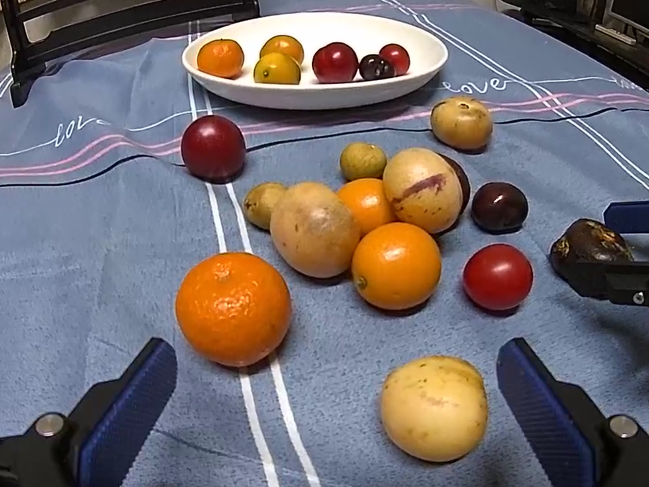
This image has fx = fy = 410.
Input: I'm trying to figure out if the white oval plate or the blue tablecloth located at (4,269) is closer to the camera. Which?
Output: The blue tablecloth
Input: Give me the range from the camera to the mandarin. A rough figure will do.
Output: 14 cm
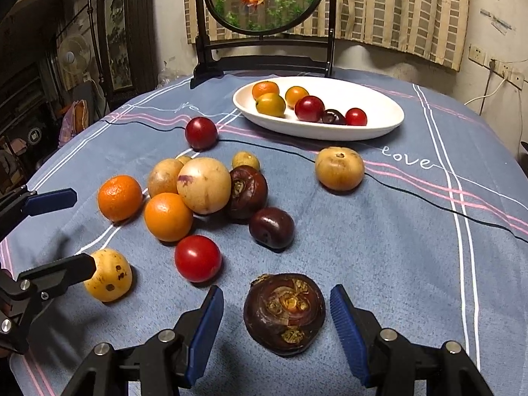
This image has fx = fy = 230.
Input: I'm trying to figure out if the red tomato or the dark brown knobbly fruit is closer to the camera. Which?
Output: The dark brown knobbly fruit
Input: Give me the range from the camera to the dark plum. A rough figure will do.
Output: 15 cm
